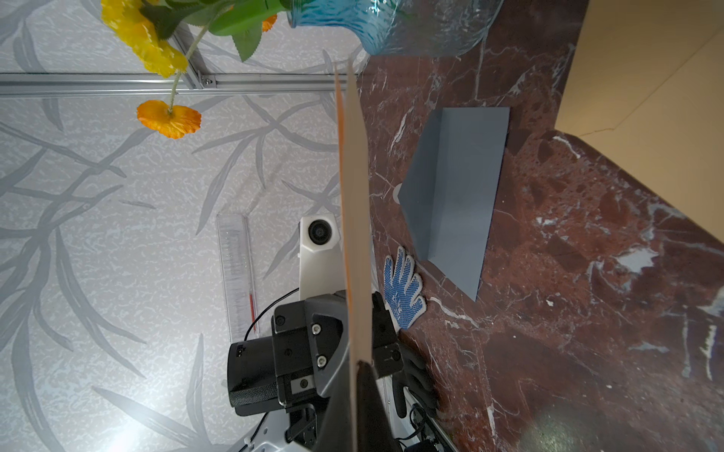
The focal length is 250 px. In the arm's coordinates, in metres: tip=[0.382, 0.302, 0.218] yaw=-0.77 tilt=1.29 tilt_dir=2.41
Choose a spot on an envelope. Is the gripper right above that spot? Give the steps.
Envelope: at (642, 102)
Spot straight below the gripper: (709, 273)
Gap right in the picture ≈ -0.065 m
Gap up in the picture ≈ 0.078 m
Picture right, in the arm's axes = (cos(yaw), sin(yaw)) = (cos(-0.77), sin(-0.77)) = (0.718, -0.696)
Picture up, in the arm's axes = (-sin(yaw), cos(yaw)) = (0.696, 0.718)
Move = gap right * picture right + gap up * picture up = -0.065 * (0.718, -0.696) + 0.078 * (0.696, 0.718) = (0.008, 0.101) m
New position = tip + move = (0.382, 0.302) + (0.008, 0.101) = (0.390, 0.403) m
Distance to move = sqrt(0.008^2 + 0.101^2) = 0.101 m
Lined up (within 0.02 m)? 0.101 >= 0.02, so no
